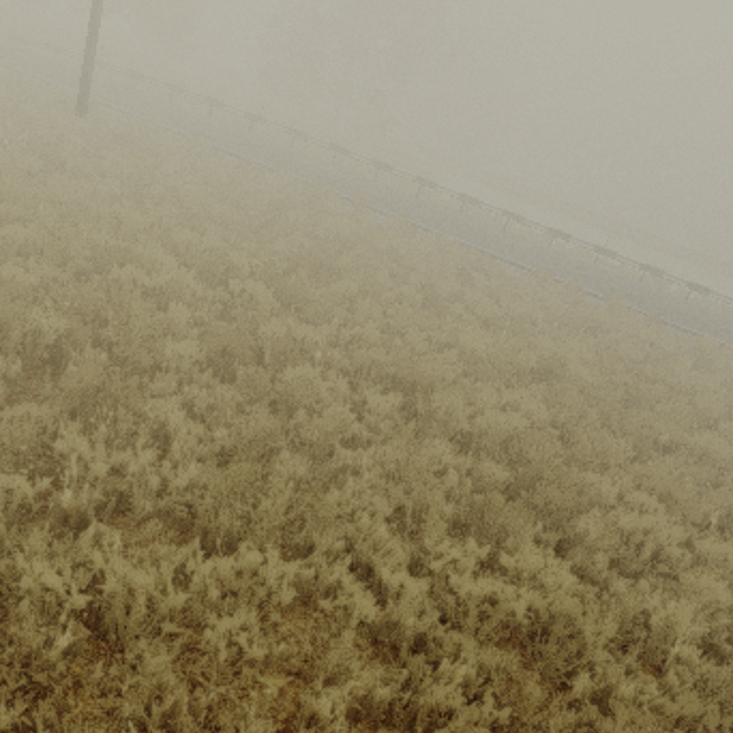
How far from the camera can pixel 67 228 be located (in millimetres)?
9595

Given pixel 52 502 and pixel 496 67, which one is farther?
pixel 496 67

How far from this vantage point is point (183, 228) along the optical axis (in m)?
12.2

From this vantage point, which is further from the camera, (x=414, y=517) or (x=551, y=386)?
(x=551, y=386)

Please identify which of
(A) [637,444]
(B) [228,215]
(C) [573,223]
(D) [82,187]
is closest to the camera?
(A) [637,444]

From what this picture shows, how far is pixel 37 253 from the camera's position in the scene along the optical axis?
9474 mm

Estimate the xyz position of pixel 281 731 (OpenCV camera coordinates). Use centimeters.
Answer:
(-50, 221, 412)

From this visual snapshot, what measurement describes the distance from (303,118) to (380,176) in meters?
18.9

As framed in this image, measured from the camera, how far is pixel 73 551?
4234 millimetres

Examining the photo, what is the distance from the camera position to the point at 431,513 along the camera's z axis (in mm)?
5822

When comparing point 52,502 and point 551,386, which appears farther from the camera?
point 551,386

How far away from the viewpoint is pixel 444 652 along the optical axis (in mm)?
4814

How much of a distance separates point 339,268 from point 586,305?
8.34 metres

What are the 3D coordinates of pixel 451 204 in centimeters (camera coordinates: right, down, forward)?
(394, -740, 3145)

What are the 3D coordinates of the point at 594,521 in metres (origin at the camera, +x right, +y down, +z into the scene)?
(2.32, 1.57, 6.83)

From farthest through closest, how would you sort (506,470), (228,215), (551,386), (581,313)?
(581,313), (228,215), (551,386), (506,470)

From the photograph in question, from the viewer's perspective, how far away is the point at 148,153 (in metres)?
17.7

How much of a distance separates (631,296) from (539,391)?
14168 millimetres

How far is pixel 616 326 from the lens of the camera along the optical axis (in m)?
16.5
